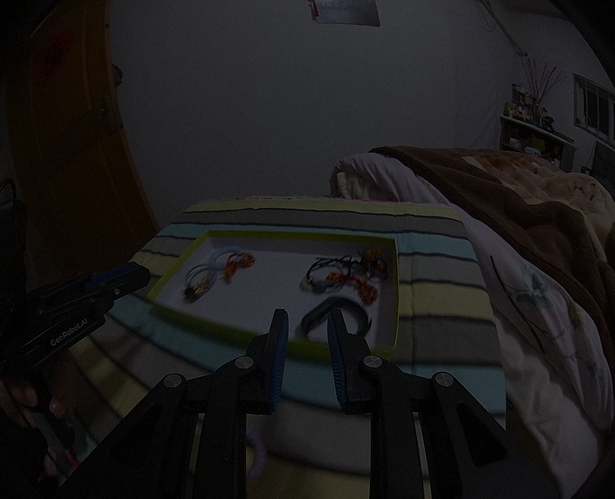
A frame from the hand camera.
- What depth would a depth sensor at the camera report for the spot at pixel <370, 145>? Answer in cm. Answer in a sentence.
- The depth of the spot at pixel <370, 145> is 131.3 centimeters.
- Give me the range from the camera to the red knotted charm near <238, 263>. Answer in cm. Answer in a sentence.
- From where the picture was taken, the red knotted charm near <238, 263> is about 31.2 centimeters away.
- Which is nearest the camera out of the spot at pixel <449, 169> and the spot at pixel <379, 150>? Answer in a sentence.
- In the comparison between the spot at pixel <449, 169> and the spot at pixel <379, 150>, the closer to the camera is the spot at pixel <449, 169>.
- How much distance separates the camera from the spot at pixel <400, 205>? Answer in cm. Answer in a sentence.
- The spot at pixel <400, 205> sits 39.2 centimeters from the camera.
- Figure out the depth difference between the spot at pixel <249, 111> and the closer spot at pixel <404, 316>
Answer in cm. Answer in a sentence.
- The spot at pixel <249, 111> is more remote from the camera than the spot at pixel <404, 316> by 83.8 centimeters.
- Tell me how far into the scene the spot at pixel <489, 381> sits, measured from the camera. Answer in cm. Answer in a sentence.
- The range from the camera to the spot at pixel <489, 381> is 14.3 centimeters.
